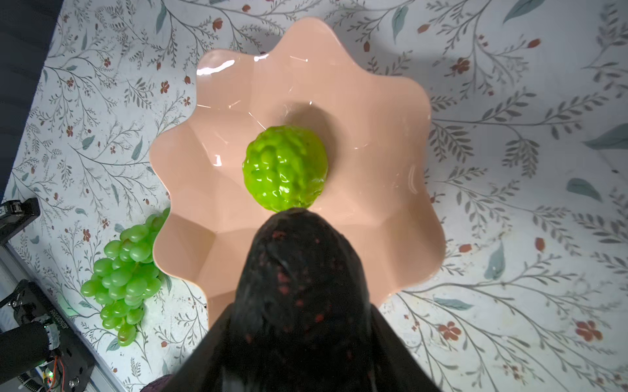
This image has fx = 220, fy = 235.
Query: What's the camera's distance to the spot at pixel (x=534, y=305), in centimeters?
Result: 17.2 centimetres
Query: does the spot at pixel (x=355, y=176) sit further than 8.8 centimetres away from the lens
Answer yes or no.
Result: yes
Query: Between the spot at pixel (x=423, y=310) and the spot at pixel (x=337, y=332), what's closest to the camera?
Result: the spot at pixel (x=337, y=332)
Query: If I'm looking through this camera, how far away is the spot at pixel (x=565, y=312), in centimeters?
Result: 16.7 centimetres
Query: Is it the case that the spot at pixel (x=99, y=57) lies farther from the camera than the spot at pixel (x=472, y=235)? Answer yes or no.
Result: yes
